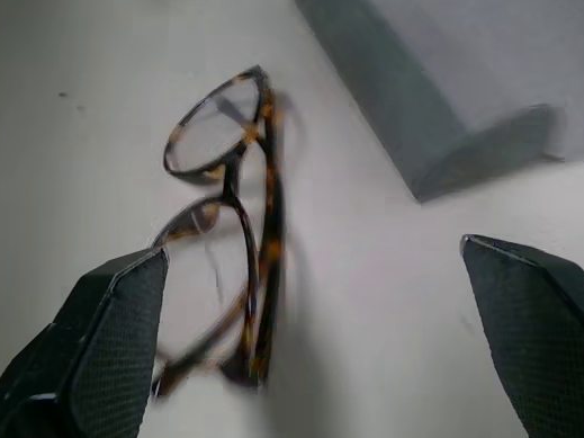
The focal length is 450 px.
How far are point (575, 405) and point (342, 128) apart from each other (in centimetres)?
14.7

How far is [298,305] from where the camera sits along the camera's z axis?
0.148 m

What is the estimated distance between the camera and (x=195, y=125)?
0.194m

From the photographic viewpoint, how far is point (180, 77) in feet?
0.698

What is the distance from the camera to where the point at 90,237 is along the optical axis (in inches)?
6.36

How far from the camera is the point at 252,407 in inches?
5.09

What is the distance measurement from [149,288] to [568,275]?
0.246 feet

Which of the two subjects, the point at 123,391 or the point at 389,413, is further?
the point at 389,413

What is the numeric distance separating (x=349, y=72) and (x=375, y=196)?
0.058m

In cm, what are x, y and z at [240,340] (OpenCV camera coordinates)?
(-1.6, 3.7, 13.6)

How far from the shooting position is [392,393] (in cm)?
13.1

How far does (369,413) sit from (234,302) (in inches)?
2.14

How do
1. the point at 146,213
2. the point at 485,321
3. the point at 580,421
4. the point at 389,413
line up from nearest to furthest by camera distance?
1. the point at 580,421
2. the point at 485,321
3. the point at 389,413
4. the point at 146,213

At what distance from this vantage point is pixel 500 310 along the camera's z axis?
0.289 ft

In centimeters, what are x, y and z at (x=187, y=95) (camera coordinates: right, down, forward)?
(-4.8, -5.7, 20.5)

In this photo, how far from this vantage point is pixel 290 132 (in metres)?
0.194

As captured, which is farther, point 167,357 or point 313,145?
point 313,145

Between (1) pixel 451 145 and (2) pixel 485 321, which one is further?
(1) pixel 451 145

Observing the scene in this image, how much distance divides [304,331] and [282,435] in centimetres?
3.2

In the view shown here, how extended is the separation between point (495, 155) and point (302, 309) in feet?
0.313

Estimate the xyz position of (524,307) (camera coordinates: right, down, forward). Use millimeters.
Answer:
(41, 16, 79)

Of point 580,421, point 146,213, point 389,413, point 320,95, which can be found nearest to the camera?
point 580,421

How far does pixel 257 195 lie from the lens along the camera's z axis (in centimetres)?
17.4
